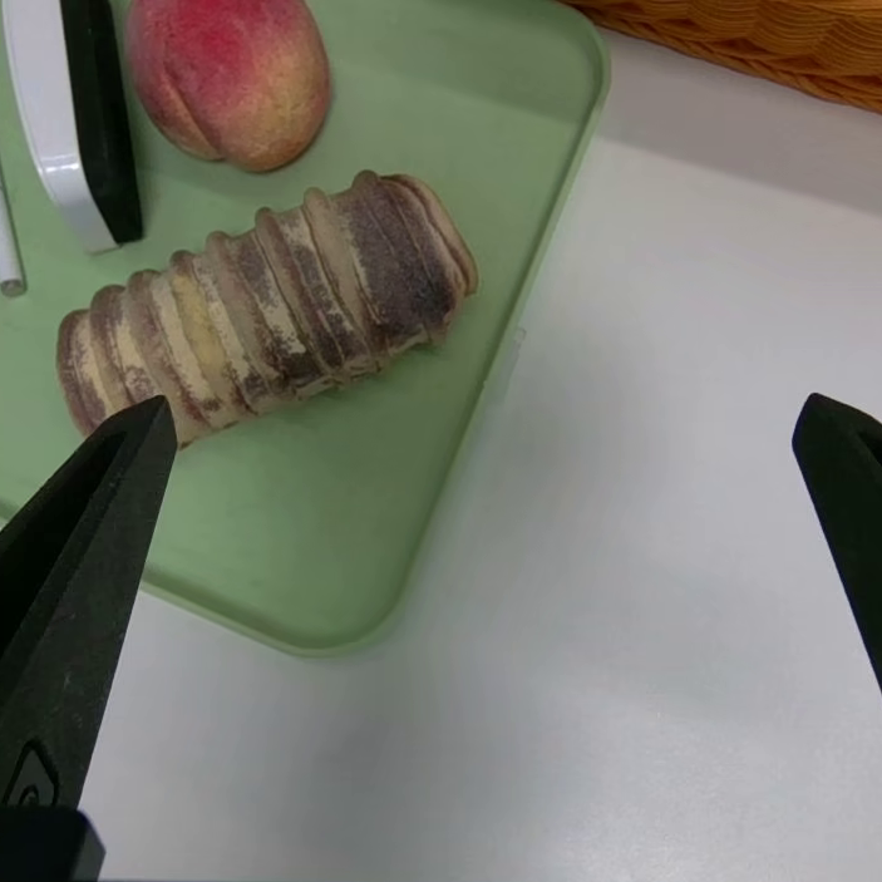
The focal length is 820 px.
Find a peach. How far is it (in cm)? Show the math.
Location: (223, 54)
Opposite edges: (134, 85), (329, 85)
Span in pixels = 329 − 134 = 195 px
Physical span ≈ 6.9 cm
Distance = focal length × physical span ÷ span in pixels = 820 × 6.9 ÷ 195 = 29.0 cm
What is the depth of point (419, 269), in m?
0.276
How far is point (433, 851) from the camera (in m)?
0.274
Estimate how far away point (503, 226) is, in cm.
31.3
